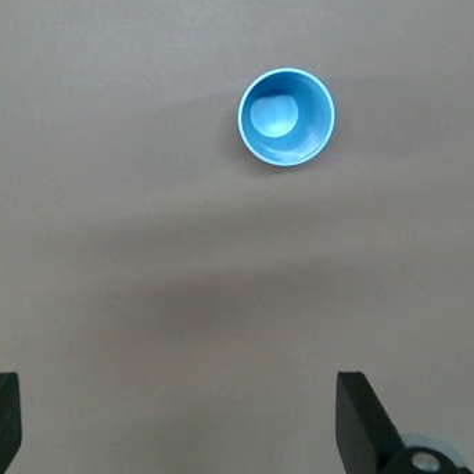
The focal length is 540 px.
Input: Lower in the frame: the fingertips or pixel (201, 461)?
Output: Pixel (201, 461) is lower in the frame.
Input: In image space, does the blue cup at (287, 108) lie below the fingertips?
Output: No.
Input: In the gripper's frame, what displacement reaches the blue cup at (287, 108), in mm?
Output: The TCP reaches the blue cup at (287, 108) after a tool-frame translation of 83 millimeters right, 101 millimeters up and 383 millimeters forward.
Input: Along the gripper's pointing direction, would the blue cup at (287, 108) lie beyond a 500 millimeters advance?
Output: No.
